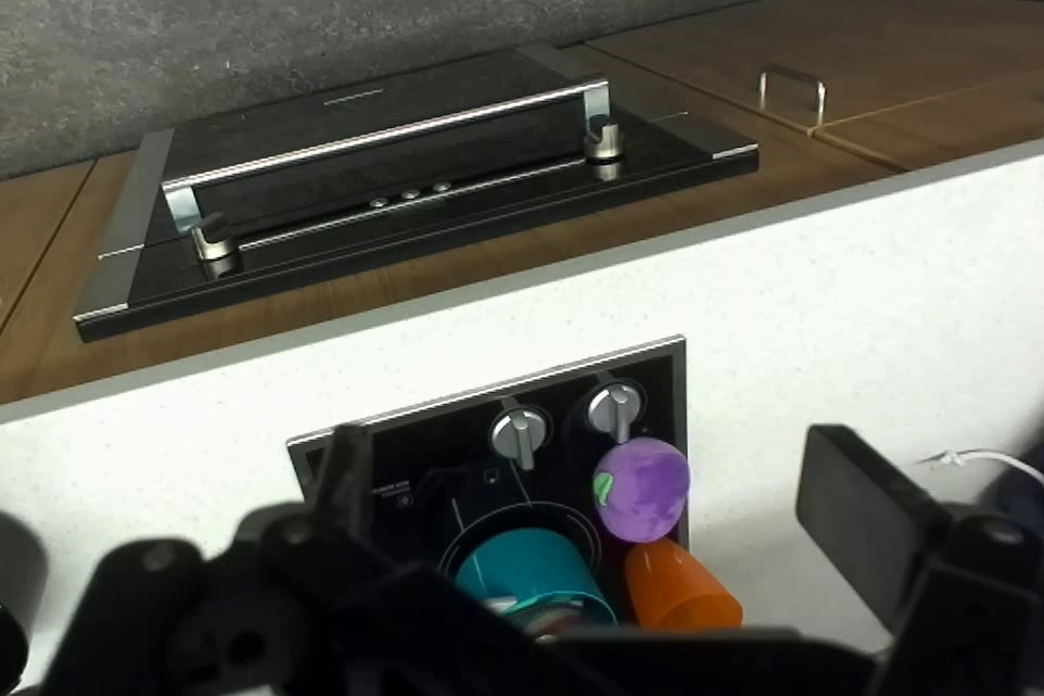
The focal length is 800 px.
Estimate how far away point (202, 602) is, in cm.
10.7
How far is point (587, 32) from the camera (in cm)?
127.9
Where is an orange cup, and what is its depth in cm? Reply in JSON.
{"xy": [683, 602], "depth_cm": 59.8}
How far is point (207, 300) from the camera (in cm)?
65.8
